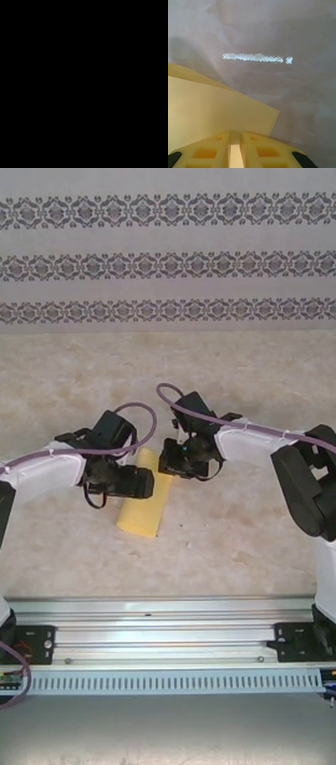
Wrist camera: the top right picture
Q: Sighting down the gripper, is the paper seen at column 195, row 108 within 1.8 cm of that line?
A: No.
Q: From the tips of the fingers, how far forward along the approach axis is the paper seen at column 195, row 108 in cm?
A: ~0.5 cm.
